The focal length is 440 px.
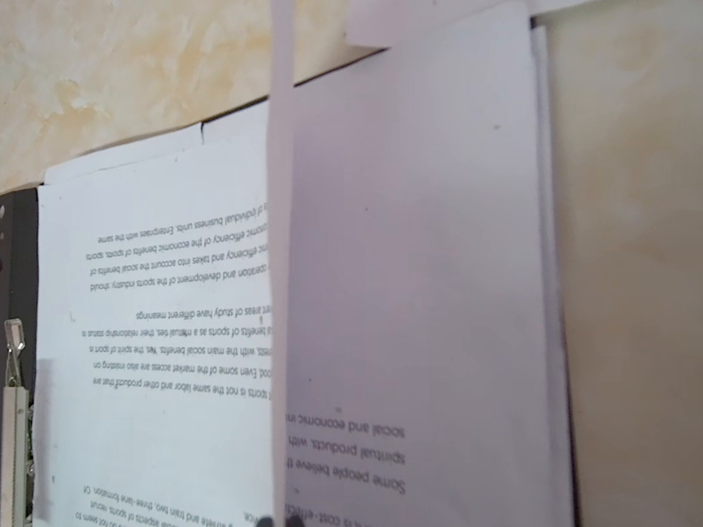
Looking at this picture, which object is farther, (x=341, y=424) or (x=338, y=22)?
(x=338, y=22)

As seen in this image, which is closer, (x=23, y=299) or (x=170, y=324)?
(x=170, y=324)

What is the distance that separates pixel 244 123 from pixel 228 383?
90 millimetres

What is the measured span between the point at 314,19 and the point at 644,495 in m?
0.159

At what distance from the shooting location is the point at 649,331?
108 millimetres

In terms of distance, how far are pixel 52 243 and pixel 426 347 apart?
0.632 feet

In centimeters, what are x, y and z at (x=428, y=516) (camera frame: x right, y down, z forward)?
(1.9, 6.2, 11.6)

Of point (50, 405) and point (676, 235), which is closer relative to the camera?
point (676, 235)

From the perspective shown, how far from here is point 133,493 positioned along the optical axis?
0.522ft

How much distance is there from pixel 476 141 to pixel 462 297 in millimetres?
39

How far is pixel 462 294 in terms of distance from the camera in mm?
121

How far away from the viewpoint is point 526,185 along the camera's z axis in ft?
0.394

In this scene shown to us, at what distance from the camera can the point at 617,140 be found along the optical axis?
0.382ft

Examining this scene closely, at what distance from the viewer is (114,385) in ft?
0.562

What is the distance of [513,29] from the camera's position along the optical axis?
0.425ft

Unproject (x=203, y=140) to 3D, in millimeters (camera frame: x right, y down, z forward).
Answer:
(-61, -46, 174)

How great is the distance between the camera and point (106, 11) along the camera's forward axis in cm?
22.4
